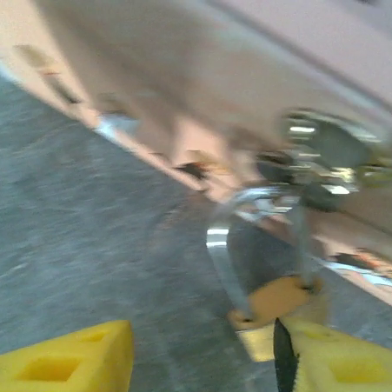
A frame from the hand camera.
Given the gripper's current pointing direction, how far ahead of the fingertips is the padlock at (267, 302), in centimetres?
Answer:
1.3 centimetres
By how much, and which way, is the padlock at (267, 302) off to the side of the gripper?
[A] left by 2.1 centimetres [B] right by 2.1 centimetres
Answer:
B
